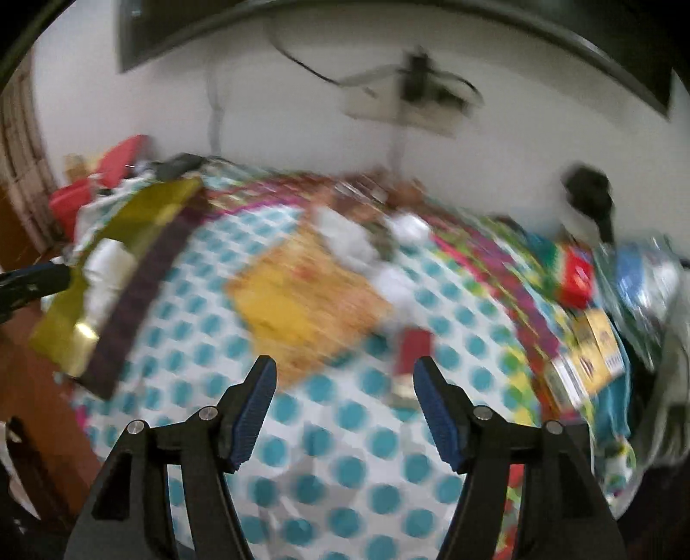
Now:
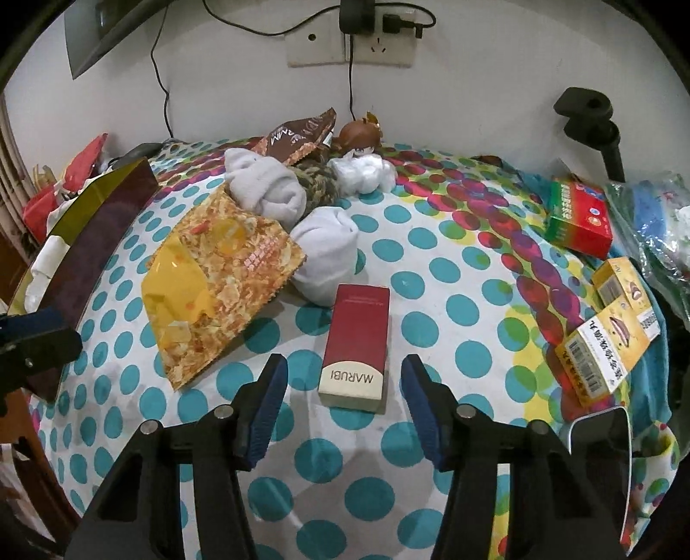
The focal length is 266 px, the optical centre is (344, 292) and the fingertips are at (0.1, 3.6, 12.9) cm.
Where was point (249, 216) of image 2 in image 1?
[341, 269]
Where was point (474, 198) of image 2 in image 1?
[489, 257]
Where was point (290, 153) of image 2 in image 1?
[354, 208]
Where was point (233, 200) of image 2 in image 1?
[324, 253]
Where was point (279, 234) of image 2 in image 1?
[366, 288]
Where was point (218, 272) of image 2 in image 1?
[317, 310]
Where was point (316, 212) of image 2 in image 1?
[382, 268]
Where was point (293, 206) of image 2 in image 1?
[367, 262]
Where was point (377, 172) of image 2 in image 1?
[420, 232]
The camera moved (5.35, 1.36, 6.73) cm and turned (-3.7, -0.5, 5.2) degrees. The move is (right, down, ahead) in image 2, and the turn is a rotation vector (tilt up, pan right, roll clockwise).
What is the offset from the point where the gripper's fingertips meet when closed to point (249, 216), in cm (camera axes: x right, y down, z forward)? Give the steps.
Same point in image 1: (341, 269)
Lens distortion: too large to triangulate
Depth by eye ~ 14.0 cm
Right of the camera ~ -5.4 cm
Down from the camera ~ -4.3 cm
Offset = (right, down, depth) - fingertips = (-5.4, -4.3, 14.0) - (0.1, 3.6, 12.9) = (-5.5, -7.9, 1.1) cm
Would closing now pinch that exact spot? no
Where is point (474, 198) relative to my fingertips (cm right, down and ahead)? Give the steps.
Same point in image 1: (489, 257)
Lens distortion: too large to triangulate
Depth by eye ~ 24.1 cm
Right of the camera ~ 13.5 cm
Down from the camera ~ -9.9 cm
Offset = (right, down, depth) - fingertips = (13.5, -9.9, 24.1) - (0.1, 3.6, 12.9) = (13.4, -13.5, 11.2) cm
Would closing now pinch that exact spot? no
